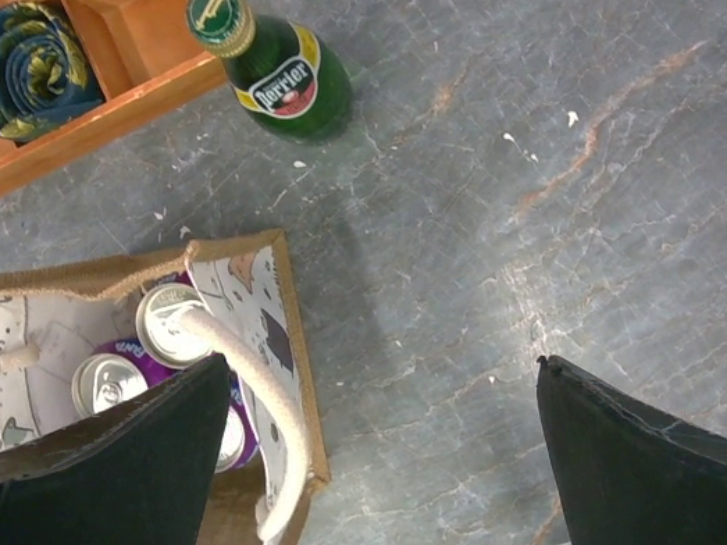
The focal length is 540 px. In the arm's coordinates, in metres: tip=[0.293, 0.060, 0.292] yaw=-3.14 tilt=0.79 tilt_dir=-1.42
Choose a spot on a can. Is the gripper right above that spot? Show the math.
Can: at (120, 370)
Going straight down, the gripper lands at: (434, 293)
Offset right in the image ~ -0.194 m
Offset up in the image ~ -0.043 m
Image right, in the arm's axes = (cos(yaw), sin(yaw)) = (cos(-3.14), sin(-3.14)) = (-1.000, -0.002)
Image up, in the arm's axes = (-sin(yaw), cos(yaw)) = (0.002, -1.000)
Move = offset right * image right + offset up * image up = -0.194 * (-1.000, -0.002) + (-0.043) * (0.002, -1.000) = (0.194, 0.043) m
New position = tip + move = (0.293, 0.060) + (0.194, 0.043) = (0.487, 0.103) m
Distance to move = sqrt(0.194**2 + 0.043**2) = 0.199 m
Lined up (within 0.02 m)? 0.199 >= 0.02, so no
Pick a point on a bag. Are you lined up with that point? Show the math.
Bag: at (64, 310)
Going straight down, the gripper lands at: (434, 293)
Offset right in the image ~ -0.239 m
Offset up in the image ~ -0.007 m
Image right, in the arm's axes = (cos(yaw), sin(yaw)) = (cos(-3.14), sin(-3.14)) = (-1.000, -0.002)
Image up, in the arm's axes = (-sin(yaw), cos(yaw)) = (0.002, -1.000)
Move = offset right * image right + offset up * image up = -0.239 * (-1.000, -0.002) + (-0.007) * (0.002, -1.000) = (0.239, 0.007) m
New position = tip + move = (0.293, 0.060) + (0.239, 0.007) = (0.532, 0.067) m
Distance to move = sqrt(0.239**2 + 0.007**2) = 0.239 m
Lined up (within 0.02 m)? 0.239 >= 0.02, so no
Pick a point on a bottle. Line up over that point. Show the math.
Bottle: at (291, 82)
Going straight down, the gripper lands at: (434, 293)
Offset right in the image ~ -0.073 m
Offset up in the image ~ 0.124 m
Image right, in the arm's axes = (cos(yaw), sin(yaw)) = (cos(-3.14), sin(-3.14)) = (-1.000, -0.002)
Image up, in the arm's axes = (-sin(yaw), cos(yaw)) = (0.002, -1.000)
Move = offset right * image right + offset up * image up = -0.073 * (-1.000, -0.002) + 0.124 * (0.002, -1.000) = (0.073, -0.124) m
New position = tip + move = (0.293, 0.060) + (0.073, -0.124) = (0.366, -0.064) m
Distance to move = sqrt(0.073**2 + (-0.124)**2) = 0.144 m
Lined up to begin with (within 0.02 m)? 0.144 >= 0.02, so no
